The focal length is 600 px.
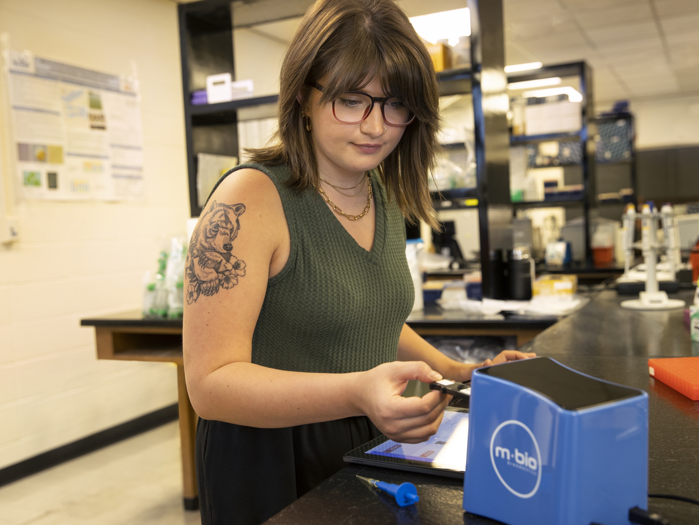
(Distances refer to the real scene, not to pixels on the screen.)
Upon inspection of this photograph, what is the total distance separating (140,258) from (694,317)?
11.5 ft

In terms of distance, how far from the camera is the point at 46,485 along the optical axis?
10.5ft

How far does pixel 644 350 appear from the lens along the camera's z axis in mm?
1498

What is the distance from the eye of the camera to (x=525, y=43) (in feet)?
20.0

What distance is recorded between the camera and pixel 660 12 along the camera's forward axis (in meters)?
5.32

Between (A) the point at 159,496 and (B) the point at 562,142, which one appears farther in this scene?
(B) the point at 562,142

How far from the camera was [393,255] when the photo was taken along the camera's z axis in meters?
1.21

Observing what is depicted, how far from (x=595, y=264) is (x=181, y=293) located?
146 inches

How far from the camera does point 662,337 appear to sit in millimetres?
1662

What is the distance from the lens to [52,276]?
11.6ft

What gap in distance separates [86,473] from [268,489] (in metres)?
2.78

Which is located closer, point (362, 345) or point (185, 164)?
point (362, 345)

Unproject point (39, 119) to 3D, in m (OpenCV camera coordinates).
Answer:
(-1.77, -0.82, 3.45)

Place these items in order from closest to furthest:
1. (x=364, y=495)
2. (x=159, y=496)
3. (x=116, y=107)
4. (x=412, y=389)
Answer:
1. (x=364, y=495)
2. (x=412, y=389)
3. (x=159, y=496)
4. (x=116, y=107)

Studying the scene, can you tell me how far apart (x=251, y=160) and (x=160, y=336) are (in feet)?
6.94

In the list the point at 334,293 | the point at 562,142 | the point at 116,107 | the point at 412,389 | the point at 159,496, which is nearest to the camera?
the point at 334,293

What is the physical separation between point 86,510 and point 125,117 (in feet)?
8.04

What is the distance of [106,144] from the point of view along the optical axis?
3.86m

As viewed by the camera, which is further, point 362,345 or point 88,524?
point 88,524

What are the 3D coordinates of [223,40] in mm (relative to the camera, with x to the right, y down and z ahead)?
(-724, -1276, 3453)

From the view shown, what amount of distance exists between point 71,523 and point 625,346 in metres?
2.49

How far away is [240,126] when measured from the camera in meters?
3.53

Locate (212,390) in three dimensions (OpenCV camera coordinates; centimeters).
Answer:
(-20, 19, 87)
